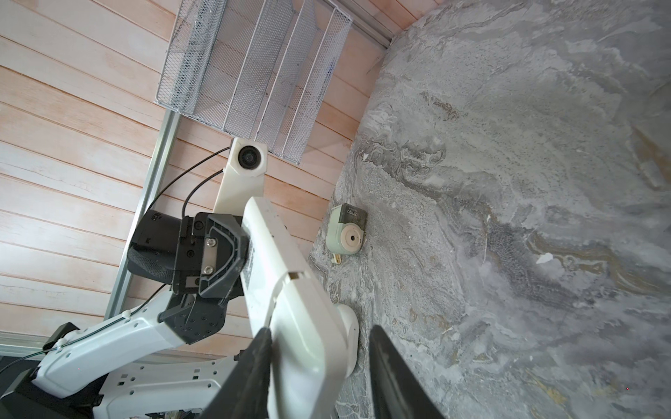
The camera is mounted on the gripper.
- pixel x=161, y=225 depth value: 10.2 inches
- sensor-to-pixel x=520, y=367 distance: 7.8 inches
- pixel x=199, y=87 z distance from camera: 20.1 inches
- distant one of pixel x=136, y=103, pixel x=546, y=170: pixel x=136, y=103
